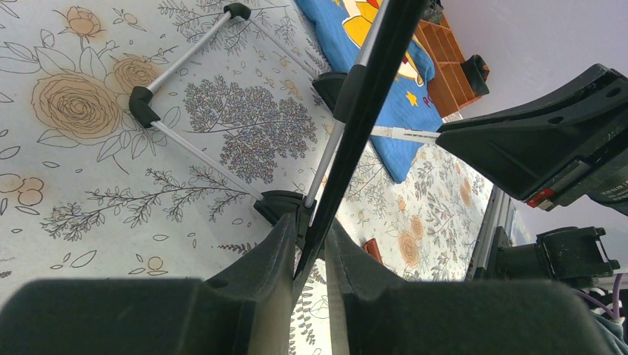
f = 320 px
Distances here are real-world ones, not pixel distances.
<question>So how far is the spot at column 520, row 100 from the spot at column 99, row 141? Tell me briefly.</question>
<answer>They're about 32.3 inches apart.</answer>
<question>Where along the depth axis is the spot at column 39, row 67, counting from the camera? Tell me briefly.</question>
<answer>That's 6.3 inches.</answer>
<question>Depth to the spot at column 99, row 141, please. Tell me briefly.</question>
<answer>Its depth is about 6.7 inches.</answer>
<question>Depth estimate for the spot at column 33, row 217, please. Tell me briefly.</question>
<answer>Its depth is about 5.5 inches.</answer>
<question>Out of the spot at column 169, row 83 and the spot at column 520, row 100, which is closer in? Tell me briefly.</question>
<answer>The spot at column 169, row 83 is closest.</answer>
